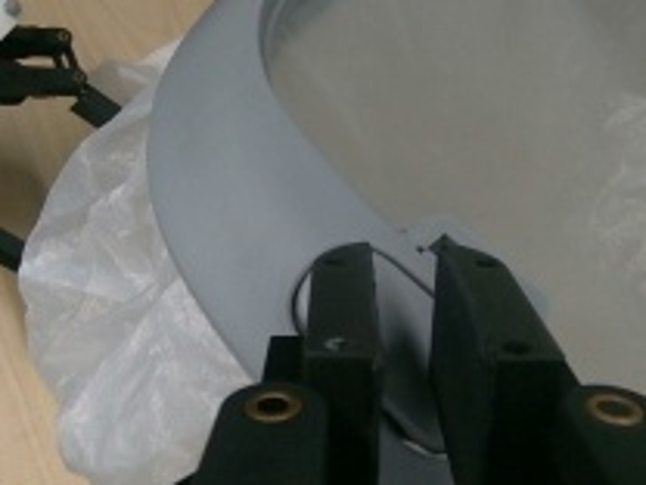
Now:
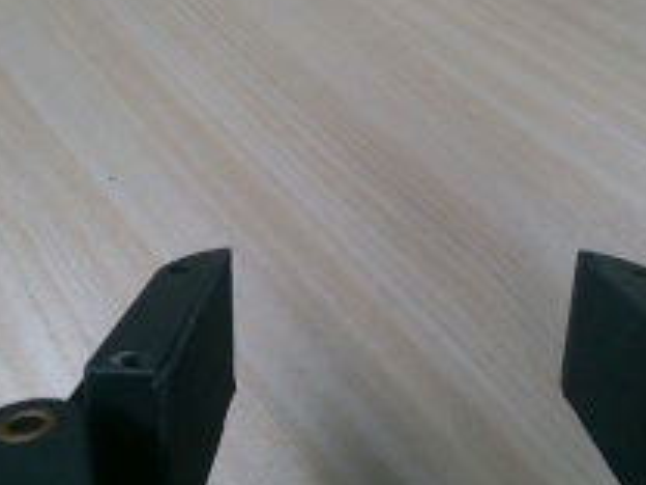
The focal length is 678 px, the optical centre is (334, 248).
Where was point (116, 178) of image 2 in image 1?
out of view
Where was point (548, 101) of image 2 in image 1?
out of view
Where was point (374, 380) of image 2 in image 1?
out of view
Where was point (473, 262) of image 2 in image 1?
out of view
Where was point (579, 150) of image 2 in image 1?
out of view
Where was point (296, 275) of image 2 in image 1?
out of view
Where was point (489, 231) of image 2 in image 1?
out of view
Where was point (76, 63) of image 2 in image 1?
out of view
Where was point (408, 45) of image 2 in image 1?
out of view
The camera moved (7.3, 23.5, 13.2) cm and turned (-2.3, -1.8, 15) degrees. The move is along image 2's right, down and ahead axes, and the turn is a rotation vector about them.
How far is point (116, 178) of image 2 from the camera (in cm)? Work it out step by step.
Same point in image 1: out of view, so can't triangulate
Depth by eye ≈ 16.1 cm
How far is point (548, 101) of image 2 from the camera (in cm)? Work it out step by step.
Same point in image 1: out of view, so can't triangulate
Depth by eye ≈ 15.5 cm
